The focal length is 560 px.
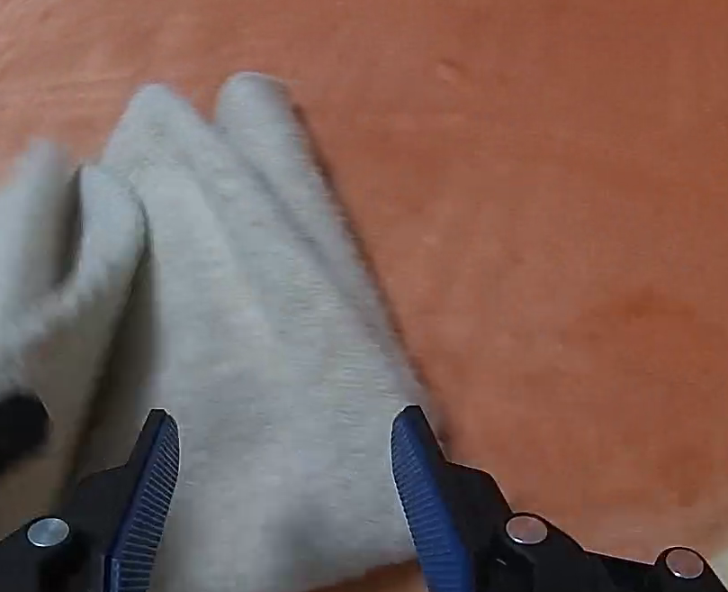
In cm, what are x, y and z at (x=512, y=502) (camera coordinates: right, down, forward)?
(4.6, 6.2, 15.8)

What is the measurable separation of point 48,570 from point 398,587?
4.79 inches

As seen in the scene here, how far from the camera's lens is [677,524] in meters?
0.14

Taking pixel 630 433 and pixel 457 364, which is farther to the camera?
pixel 457 364

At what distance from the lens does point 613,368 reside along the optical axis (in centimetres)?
16.2

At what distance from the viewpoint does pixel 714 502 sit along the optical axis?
0.13 m

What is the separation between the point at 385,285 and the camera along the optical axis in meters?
0.20

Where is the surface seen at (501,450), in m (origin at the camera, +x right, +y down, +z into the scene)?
(0.043, 0.047, 0.165)

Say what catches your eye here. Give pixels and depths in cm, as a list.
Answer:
- orange blanket [595, 87]: 20.5 cm

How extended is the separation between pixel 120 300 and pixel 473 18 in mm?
210

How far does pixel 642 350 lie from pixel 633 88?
10.8 cm

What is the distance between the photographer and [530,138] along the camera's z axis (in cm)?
20.7

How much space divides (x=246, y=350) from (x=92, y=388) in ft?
0.26

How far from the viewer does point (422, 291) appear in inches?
7.78

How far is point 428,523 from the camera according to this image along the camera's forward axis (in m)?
0.09

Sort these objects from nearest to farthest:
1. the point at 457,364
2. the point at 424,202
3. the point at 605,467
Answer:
the point at 605,467, the point at 457,364, the point at 424,202

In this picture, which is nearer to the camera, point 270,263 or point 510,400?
point 510,400

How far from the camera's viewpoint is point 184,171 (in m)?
0.24
